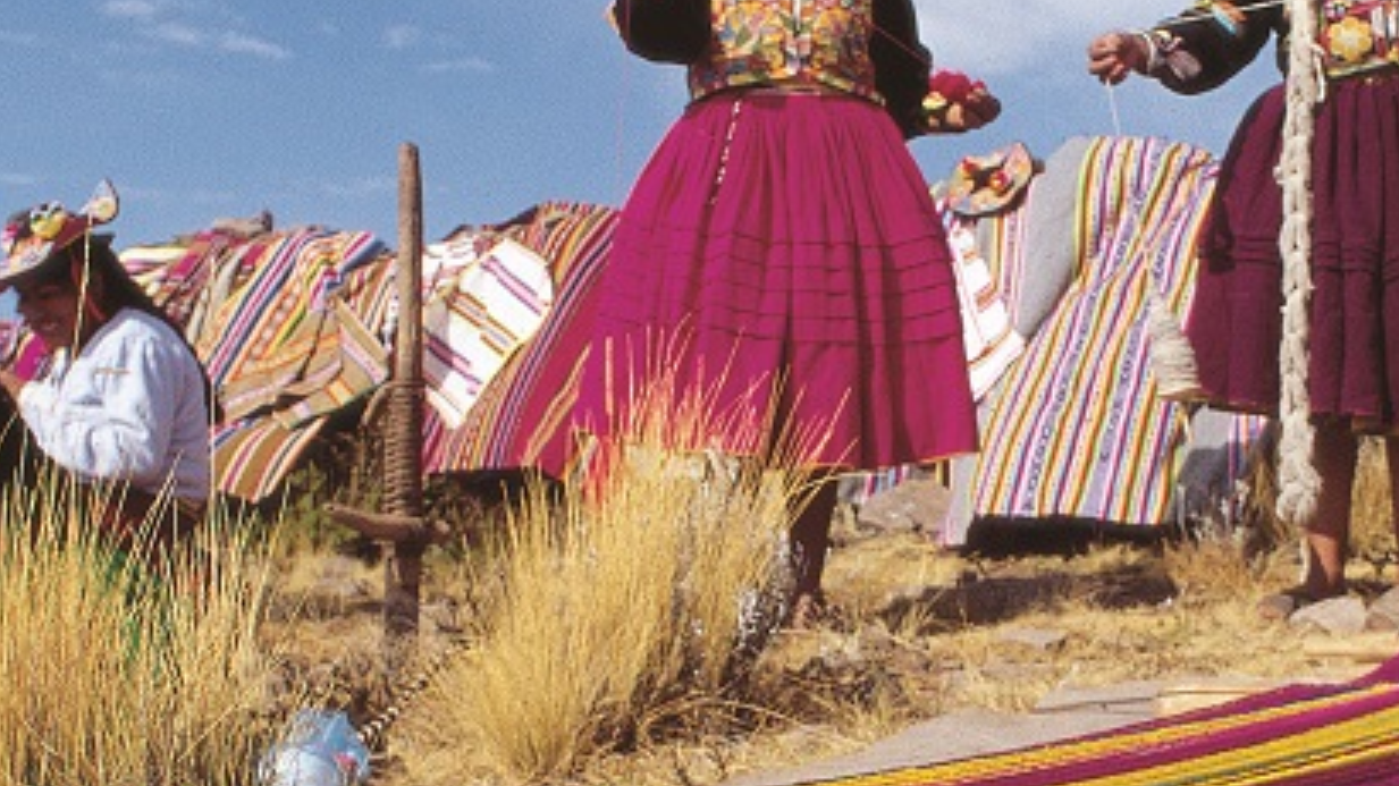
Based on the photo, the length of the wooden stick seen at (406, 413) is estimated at 0.9 m.
